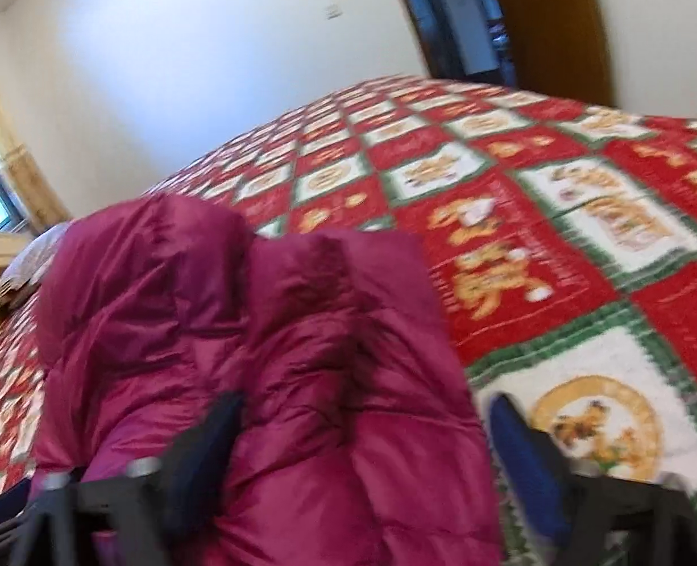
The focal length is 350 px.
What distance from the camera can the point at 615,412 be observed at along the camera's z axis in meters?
0.086

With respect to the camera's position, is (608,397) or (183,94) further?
(183,94)

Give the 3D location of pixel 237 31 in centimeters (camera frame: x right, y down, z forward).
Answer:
(-67.4, -151.3, 161.2)

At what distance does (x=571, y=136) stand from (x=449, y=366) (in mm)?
274

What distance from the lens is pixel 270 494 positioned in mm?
81

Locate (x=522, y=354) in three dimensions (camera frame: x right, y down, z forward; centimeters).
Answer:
(6.9, 2.8, 12.4)

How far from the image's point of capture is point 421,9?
9.432 feet

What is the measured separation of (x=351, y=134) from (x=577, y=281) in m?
0.442

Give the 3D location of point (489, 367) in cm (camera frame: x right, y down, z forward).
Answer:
(5.5, 3.3, 12.6)

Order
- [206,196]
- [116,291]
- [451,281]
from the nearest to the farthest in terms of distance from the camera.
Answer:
1. [116,291]
2. [451,281]
3. [206,196]

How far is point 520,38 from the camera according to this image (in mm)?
1810

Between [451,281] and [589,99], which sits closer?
[451,281]

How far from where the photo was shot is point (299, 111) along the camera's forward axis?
3.468 feet

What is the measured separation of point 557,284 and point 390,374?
0.091 metres

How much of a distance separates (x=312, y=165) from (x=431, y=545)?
0.436 meters

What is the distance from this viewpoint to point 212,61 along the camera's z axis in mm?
1683

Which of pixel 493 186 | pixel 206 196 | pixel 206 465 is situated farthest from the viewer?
pixel 206 196

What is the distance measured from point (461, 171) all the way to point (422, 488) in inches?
9.61

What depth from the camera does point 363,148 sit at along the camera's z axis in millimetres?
419

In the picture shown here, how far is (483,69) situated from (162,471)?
4.494 metres

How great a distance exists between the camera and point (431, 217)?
228 mm

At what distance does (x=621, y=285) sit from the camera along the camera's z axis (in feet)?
0.401

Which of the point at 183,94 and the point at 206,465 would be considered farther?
the point at 183,94
